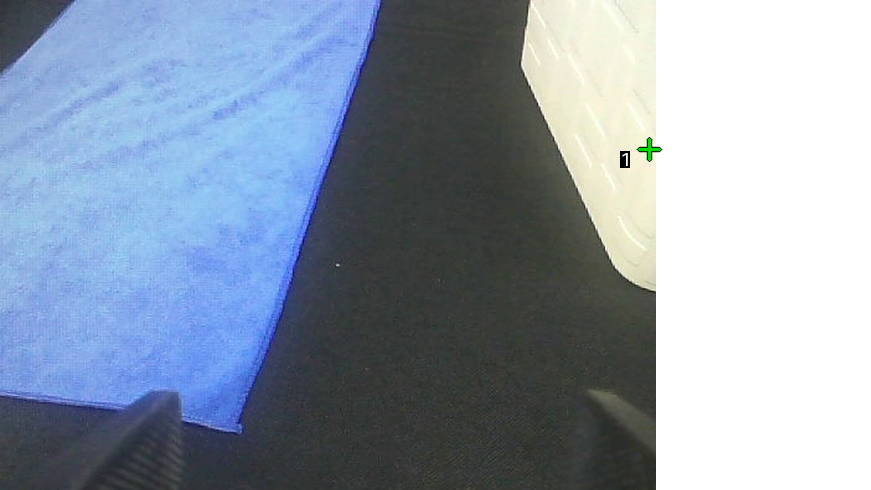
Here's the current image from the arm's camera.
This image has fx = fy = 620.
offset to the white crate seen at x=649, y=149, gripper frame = 17.4 cm right, then 0.8 cm up, then 28.3 cm forward
